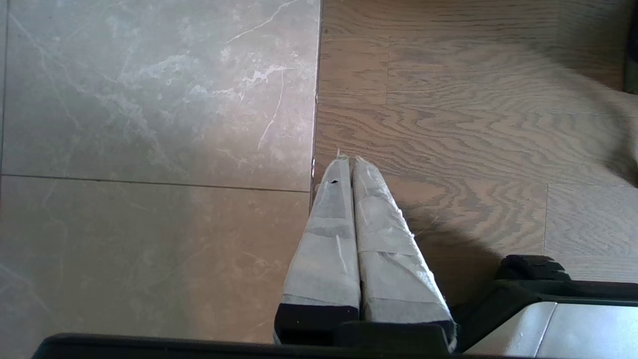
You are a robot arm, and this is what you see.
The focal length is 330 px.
How far is the surface at 297,58 from me, looking through this camera? A rough figure will do. Answer in a sentence.

The surface at 297,58 appears at a camera distance of 594 millimetres.

If I'm looking through this camera, how far away is the surface at 600,65? A rough figure will do. Answer in a sentence.

The distance between the lens and the surface at 600,65 is 582 millimetres.

distance from camera to the surface at 212,49? A rough figure will do. Answer in a sentence.

From the viewpoint of this photo, the surface at 212,49 is 594 millimetres away.

In this picture, how far from the camera is the surface at 31,37? A rough figure will do. Answer in a sentence.

The distance between the lens and the surface at 31,37 is 604 millimetres.

How far would I have to move to get from the surface at 297,58 to the surface at 600,65 in a straight line? A rough figure will do. Answer in a sentence.

The real-world distance between the surface at 297,58 and the surface at 600,65 is approximately 553 millimetres.

